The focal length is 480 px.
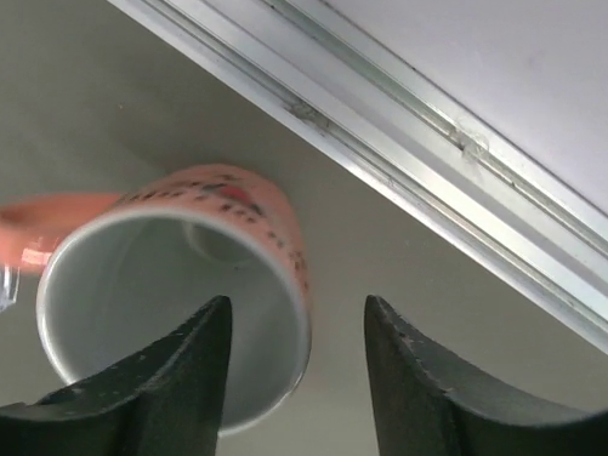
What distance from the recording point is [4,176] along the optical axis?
0.671 feet

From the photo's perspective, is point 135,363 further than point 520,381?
No

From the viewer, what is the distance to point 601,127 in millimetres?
199

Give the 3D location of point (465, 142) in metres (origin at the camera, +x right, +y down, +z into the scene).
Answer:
(0.071, -0.038, 0.210)

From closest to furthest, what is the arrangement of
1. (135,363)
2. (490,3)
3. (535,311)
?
1. (135,363)
2. (490,3)
3. (535,311)

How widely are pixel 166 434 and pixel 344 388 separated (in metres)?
0.152

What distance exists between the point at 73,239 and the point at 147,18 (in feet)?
0.377

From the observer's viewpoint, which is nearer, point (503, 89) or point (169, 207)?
point (169, 207)

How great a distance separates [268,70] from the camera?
208 mm

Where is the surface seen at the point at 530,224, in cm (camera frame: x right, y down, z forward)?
(10.3, -0.1, 21.4)

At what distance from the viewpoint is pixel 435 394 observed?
75mm

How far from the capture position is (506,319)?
0.217m

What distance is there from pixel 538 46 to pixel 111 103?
179 mm

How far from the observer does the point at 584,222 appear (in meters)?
0.214

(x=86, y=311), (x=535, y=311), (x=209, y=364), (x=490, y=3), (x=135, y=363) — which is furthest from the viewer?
(x=535, y=311)

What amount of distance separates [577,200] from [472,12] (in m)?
0.096

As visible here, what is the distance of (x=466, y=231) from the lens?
21.3cm

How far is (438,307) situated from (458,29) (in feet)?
0.391

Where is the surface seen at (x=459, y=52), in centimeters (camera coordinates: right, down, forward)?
(6.4, -7.2, 19.6)

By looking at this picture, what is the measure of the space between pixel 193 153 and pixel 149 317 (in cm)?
7.3

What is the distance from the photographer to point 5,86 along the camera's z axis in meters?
0.201

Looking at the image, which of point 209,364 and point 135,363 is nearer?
point 135,363

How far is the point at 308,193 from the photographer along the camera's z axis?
0.685 feet
